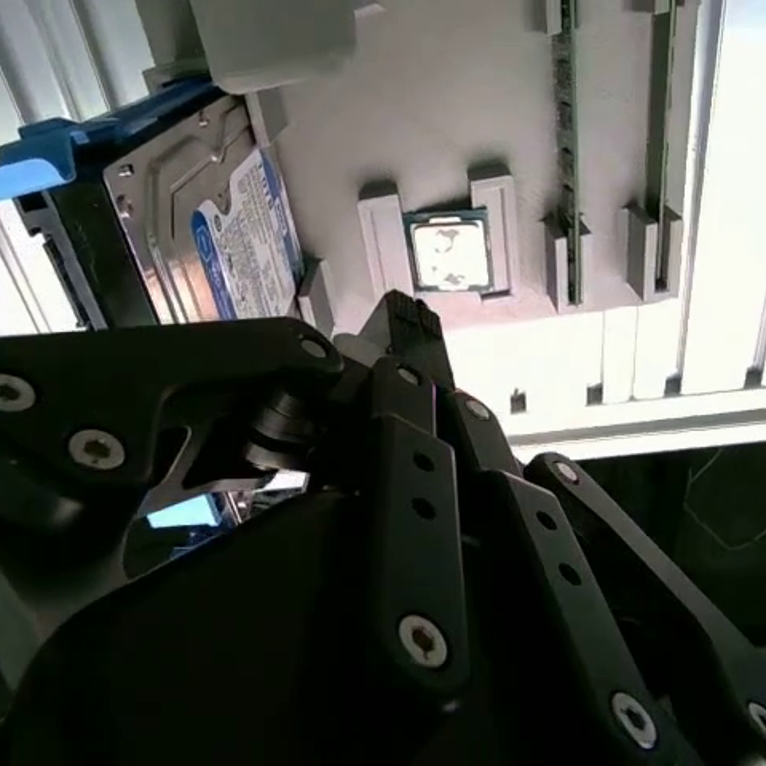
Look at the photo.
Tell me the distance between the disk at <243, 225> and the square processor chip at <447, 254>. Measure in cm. About 10.5 centimeters.
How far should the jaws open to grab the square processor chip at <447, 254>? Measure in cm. It's about 3.5 centimeters across.
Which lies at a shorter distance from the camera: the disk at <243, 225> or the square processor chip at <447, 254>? The disk, I think.
